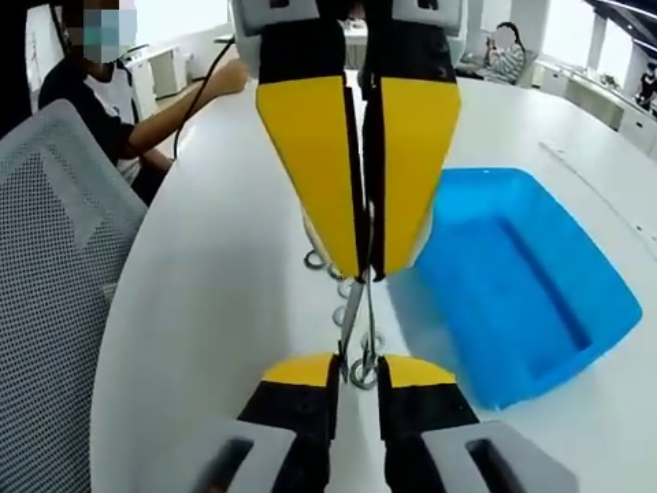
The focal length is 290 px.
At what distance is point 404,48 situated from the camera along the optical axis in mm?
61

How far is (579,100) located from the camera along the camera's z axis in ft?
5.865

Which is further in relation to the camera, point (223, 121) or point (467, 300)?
point (223, 121)

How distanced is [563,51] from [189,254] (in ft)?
18.466

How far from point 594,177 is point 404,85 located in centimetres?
47.5

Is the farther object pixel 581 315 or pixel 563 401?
pixel 581 315

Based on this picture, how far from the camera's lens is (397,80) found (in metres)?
0.060

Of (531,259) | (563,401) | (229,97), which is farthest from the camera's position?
(229,97)

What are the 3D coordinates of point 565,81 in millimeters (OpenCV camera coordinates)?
(2269, -1579, 1741)

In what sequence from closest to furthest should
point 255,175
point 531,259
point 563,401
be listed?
1. point 563,401
2. point 531,259
3. point 255,175

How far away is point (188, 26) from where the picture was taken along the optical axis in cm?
291.5

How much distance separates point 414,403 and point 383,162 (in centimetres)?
6.6

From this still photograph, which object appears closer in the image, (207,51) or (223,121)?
(223,121)

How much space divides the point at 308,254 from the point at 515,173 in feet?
0.617

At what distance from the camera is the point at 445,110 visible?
0.060 m

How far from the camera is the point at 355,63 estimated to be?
2.430 metres

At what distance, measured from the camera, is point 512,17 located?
7.560 ft

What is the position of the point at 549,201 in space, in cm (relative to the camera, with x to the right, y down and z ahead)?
(17.5, -3.3, 18.0)

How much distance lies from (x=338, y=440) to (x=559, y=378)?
0.360 feet

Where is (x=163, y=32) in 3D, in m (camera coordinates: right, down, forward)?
(-2.545, -3.006, 2.838)

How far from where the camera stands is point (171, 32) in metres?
2.890

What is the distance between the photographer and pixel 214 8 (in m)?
2.809
